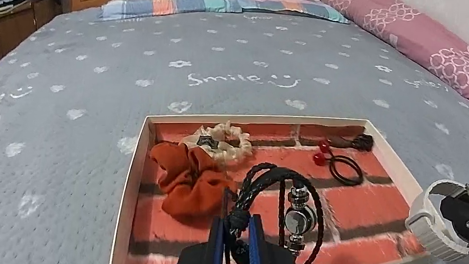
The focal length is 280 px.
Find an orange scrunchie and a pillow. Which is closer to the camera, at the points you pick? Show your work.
Orange scrunchie: pixel (194, 182), depth ≈ 26.7 cm
Pillow: pixel (254, 1), depth ≈ 128.6 cm
Comparison: 26.7 < 128.6
Answer: orange scrunchie
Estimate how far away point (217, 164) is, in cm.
30.4
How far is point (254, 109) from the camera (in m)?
0.458
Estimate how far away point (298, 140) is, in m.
0.394
